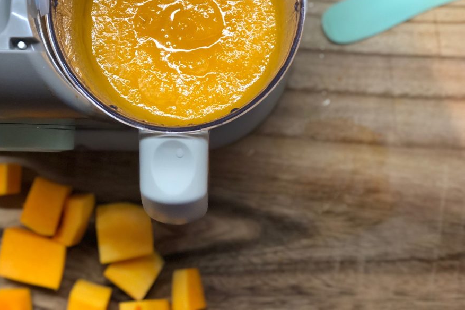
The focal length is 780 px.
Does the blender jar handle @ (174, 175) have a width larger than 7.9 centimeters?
No

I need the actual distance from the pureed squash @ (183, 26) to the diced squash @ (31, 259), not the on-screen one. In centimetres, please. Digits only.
18.3

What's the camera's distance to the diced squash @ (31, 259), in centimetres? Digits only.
48.5

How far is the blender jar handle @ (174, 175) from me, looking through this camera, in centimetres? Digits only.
37.7

